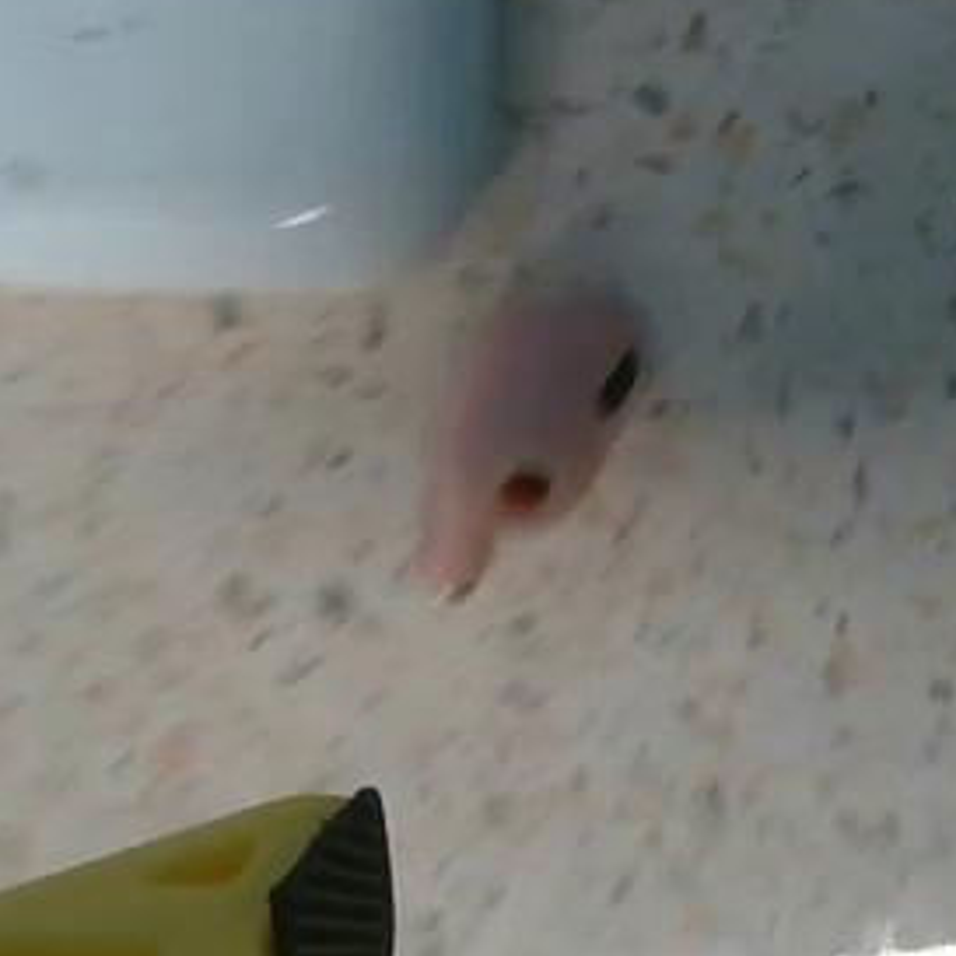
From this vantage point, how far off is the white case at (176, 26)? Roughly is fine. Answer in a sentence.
The white case at (176, 26) appears at a camera distance of 4 in.

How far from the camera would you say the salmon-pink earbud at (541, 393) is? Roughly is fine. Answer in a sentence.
The salmon-pink earbud at (541, 393) lies at roughly 5 in from the camera.

